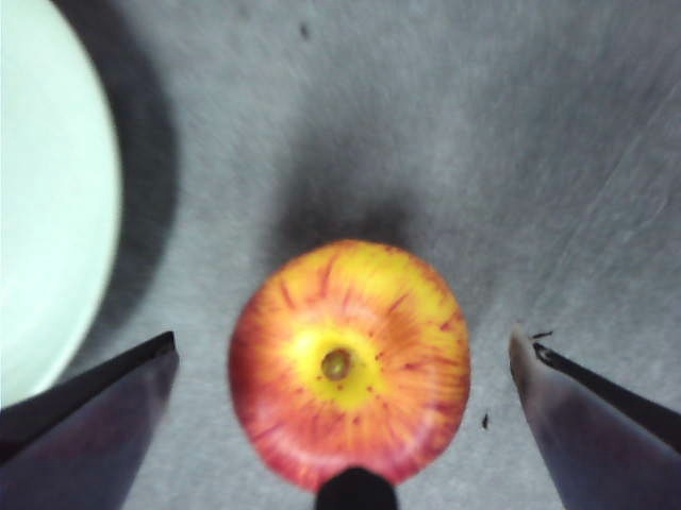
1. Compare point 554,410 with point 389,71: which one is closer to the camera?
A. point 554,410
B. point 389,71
A.
